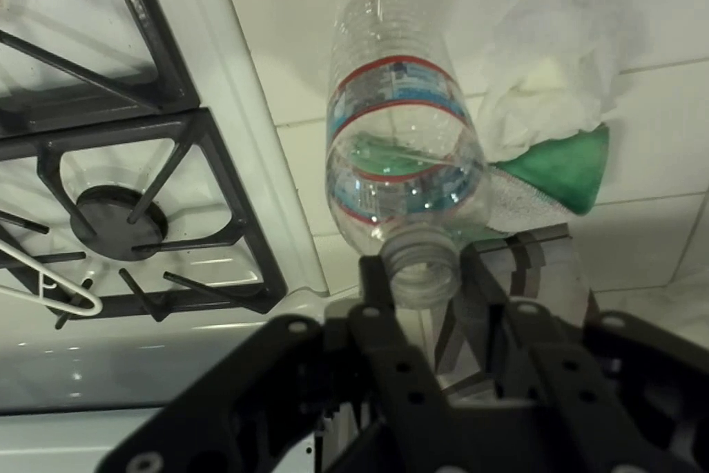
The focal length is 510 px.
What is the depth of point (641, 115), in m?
0.34
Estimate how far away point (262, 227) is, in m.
0.45
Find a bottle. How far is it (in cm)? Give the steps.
Position in the image: (407, 177)
Edge pixels: (327, 141), (478, 141)
Size in the image = 478 − 327 = 151 px
Real size ≈ 5.9 cm
Depth = focal length × real size ÷ size in the image = 510 × 5.9 ÷ 151 = 19.9 cm
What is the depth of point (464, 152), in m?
0.19
